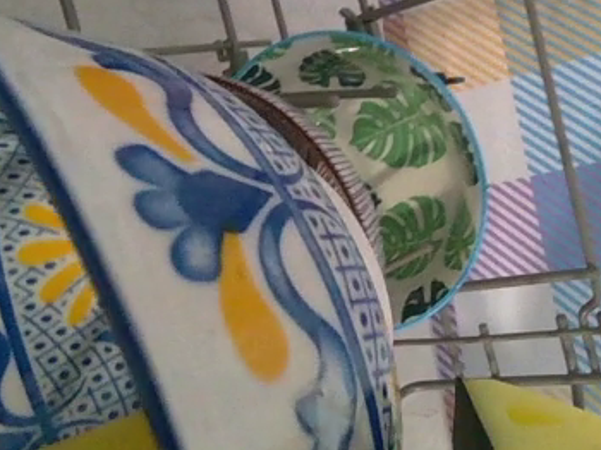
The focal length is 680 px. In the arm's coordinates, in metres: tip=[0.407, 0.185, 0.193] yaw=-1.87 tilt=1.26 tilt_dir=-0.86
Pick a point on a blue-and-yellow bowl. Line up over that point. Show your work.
Blue-and-yellow bowl: at (150, 193)
Where the gripper would land: left of the image
Error right in the image ≈ -0.045 m, ignoring height (the point only appears right of the landing spot because of the viewpoint)
Error up in the image ≈ 0.014 m
Image right, in the arm's axes = (cos(yaw), sin(yaw)) = (cos(-1.87), sin(-1.87)) = (-0.295, -0.956)
Image up, in the arm's axes = (-sin(yaw), cos(yaw)) = (0.956, -0.295)
Move = error right × image right + error up × image up = -0.045 × (-0.295, -0.956) + 0.014 × (0.956, -0.295) = (0.027, 0.039) m
Target = tip + move = (0.407, 0.185) + (0.027, 0.039) = (0.434, 0.224) m
Distance to move = √(0.027² + 0.039²) = 0.047 m
Lined up before moving (within 0.02 m)? 0.047 ≥ 0.02, so no
